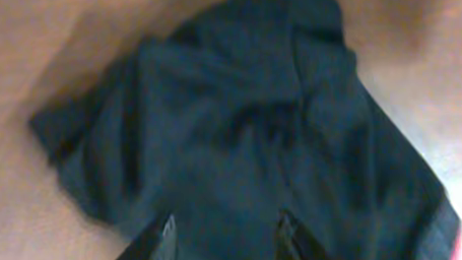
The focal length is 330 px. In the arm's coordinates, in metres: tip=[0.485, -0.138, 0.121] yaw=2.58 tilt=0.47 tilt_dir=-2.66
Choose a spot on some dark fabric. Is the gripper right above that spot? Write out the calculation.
Dark fabric: at (231, 128)
Going straight down, the gripper lands at: (180, 152)
Offset right in the image ≈ 0.034 m
Offset up in the image ≈ 0.015 m
Image right, in the arm's axes = (cos(yaw), sin(yaw)) = (cos(2.58), sin(2.58)) = (-0.846, 0.533)
Image up, in the arm's axes = (-sin(yaw), cos(yaw)) = (-0.533, -0.846)
Move = offset right × image right + offset up × image up = 0.034 × (-0.846, 0.533) + 0.015 × (-0.533, -0.846) = (-0.037, 0.005) m
Goal = tip + move = (0.485, -0.138) + (-0.037, 0.005) = (0.448, -0.133) m
Length of the move = √((-0.037)² + 0.005²) = 0.037 m
Lined up (within 0.02 m)? 0.037 ≥ 0.02, so no
